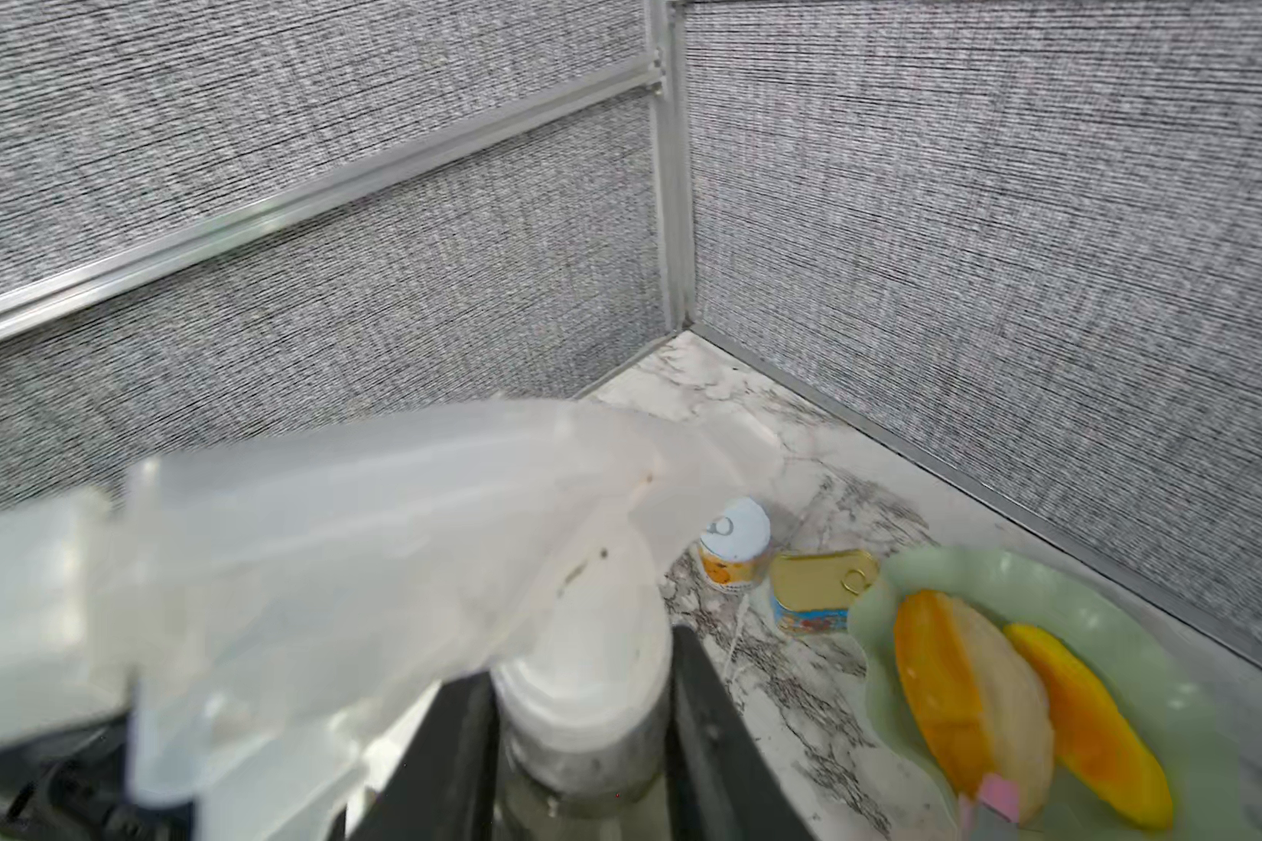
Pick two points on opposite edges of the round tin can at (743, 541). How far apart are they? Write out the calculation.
True size: about 8.5 cm
Opposite edges: (706, 579), (767, 518)
Size in the image = sqrt((767 - 706)^2 + (579 - 518)^2) = 86 px
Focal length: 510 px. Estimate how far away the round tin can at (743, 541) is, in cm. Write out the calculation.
Distance = focal length * true size / size in the image = 510 * 8.5 / 86 = 50.4 cm
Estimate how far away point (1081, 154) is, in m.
0.403
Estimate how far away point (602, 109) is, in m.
0.691
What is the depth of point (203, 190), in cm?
49.3
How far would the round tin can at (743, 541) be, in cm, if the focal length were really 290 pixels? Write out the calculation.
Distance = focal length * true size / size in the image = 290 * 8.5 / 86 = 28.7 cm
